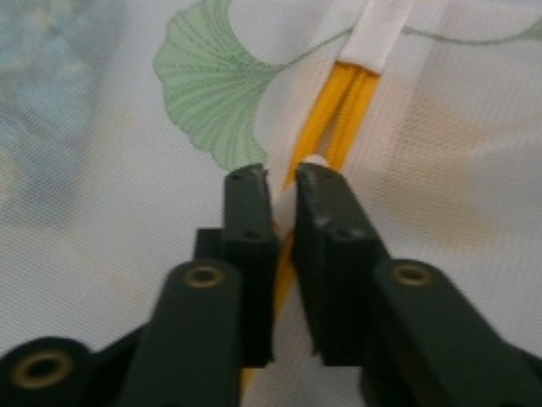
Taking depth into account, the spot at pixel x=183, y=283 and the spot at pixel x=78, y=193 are 67 mm apart.
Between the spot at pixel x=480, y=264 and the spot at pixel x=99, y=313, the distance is 87 mm.
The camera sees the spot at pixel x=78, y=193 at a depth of 122 mm.
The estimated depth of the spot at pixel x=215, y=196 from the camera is 116 mm.
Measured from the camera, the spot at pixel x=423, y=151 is 112 mm away.
